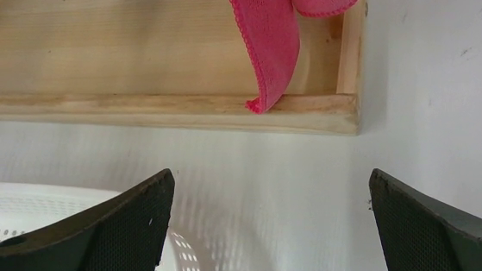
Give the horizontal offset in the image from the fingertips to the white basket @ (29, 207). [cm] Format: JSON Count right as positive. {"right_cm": -22.9}
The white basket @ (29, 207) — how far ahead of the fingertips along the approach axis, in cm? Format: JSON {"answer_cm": 7.0}
